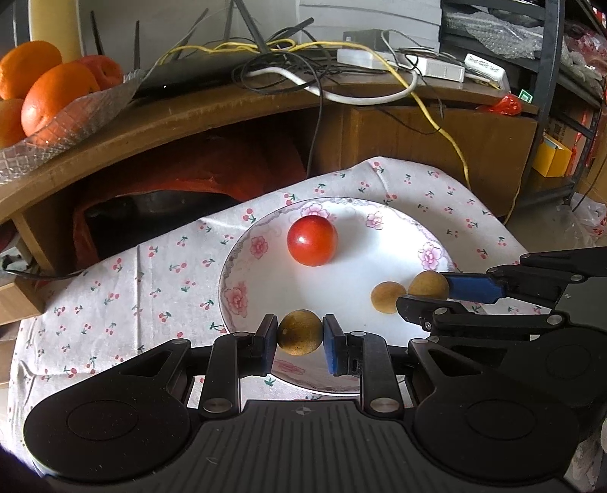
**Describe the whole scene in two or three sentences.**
A white plate with pink flowers sits on a floral cloth, holding a red tomato and small round brown fruits, with one black gripper in front and another at the right. Behind it is a curved wooden desk with a clear bowl of oranges on the left and a tangle of cables and white devices. A dark metal shelf with assorted items stands at the upper right.

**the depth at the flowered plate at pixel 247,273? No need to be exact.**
0.23 metres

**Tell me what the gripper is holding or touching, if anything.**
The gripper in the foreground has a small round brown fruit between its jaws.

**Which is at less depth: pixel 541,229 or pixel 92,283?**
pixel 92,283

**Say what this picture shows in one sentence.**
A black gripper holds a small brown fruit over a flowered plate that also has a small red tomato on it, while a second gripper reaches in from the right.

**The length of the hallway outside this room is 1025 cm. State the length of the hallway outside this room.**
The hallway outside this room is 1025 cm long.

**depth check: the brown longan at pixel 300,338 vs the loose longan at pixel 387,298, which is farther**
the loose longan

